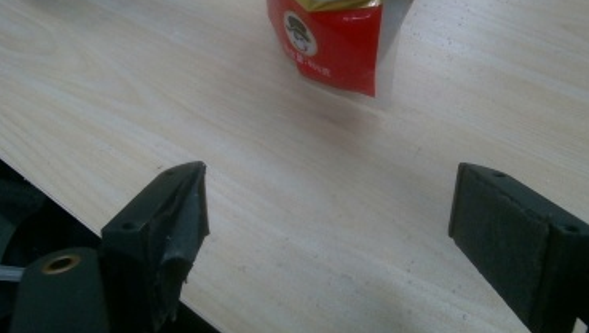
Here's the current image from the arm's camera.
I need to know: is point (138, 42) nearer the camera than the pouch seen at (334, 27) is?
No
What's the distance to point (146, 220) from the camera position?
Maybe 6.6 cm.
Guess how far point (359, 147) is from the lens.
I'd say 17.1 cm.
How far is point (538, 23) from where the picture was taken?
21.6 cm, roughly.
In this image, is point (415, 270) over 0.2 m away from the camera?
No
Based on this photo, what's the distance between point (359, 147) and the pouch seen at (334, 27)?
Looks like 5.8 cm.
